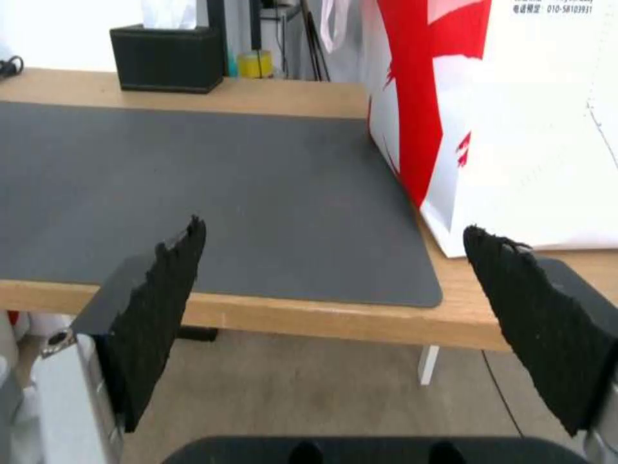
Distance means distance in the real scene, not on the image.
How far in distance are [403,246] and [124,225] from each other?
0.30 m

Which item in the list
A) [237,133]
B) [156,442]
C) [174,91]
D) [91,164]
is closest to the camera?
[91,164]

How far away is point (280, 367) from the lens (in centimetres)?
119.7

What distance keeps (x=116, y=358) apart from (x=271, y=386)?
113.9 centimetres

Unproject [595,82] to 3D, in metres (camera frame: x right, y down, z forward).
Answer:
(0.229, -0.091, 0.254)

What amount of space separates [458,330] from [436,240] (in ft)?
0.28

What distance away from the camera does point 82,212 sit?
0.36m

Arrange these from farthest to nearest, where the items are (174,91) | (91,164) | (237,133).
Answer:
(174,91)
(237,133)
(91,164)

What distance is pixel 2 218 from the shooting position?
0.34 m

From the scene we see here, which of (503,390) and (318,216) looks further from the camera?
(503,390)

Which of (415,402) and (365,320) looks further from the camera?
(415,402)

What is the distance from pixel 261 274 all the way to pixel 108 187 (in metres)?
0.25

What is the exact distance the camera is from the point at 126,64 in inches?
26.92

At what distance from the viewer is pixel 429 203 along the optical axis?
31.6 cm

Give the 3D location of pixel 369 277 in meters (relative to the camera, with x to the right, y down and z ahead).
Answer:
(0.055, 0.032, 0.300)

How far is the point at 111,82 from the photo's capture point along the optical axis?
2.468 feet

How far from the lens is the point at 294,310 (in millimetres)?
275

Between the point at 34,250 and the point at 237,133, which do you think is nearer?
the point at 34,250

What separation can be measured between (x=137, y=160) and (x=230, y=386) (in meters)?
0.84

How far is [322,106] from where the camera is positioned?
672 millimetres

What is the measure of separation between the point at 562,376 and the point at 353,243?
25.2cm

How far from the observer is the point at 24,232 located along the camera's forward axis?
0.33m

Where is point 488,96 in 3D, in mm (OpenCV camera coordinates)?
(144, -83, 256)
